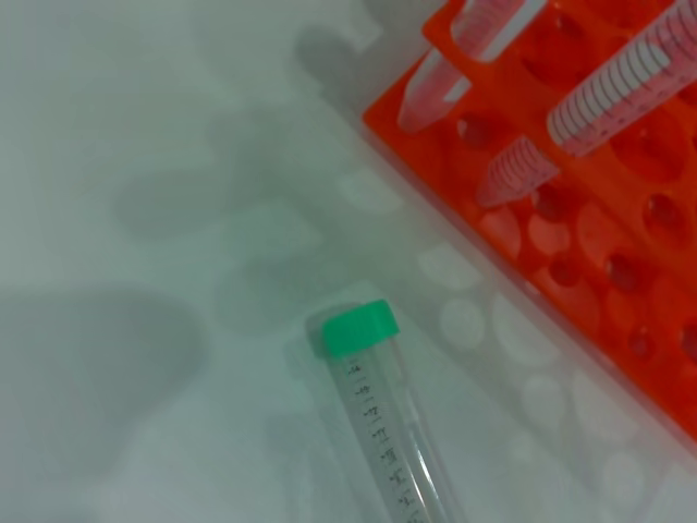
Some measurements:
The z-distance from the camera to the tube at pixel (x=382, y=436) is 19.4 cm.
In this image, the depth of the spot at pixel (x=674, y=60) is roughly 14.6 cm.
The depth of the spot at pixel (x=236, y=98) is 21.1 cm.
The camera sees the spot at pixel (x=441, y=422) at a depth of 20.2 cm.
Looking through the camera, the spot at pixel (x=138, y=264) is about 18.5 cm away.
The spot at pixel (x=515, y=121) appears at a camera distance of 17.8 cm.
